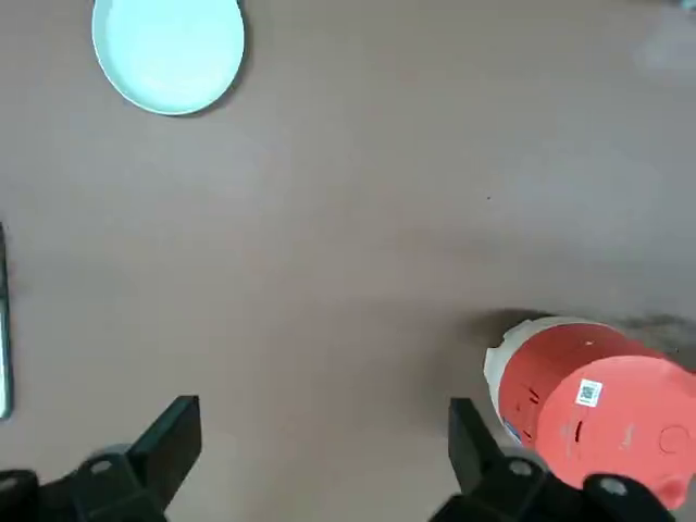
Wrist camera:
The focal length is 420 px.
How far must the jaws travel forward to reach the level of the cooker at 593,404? 252 mm.
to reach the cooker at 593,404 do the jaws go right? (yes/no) Yes.
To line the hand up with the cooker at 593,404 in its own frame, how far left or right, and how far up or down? Right 246 mm, down 118 mm.
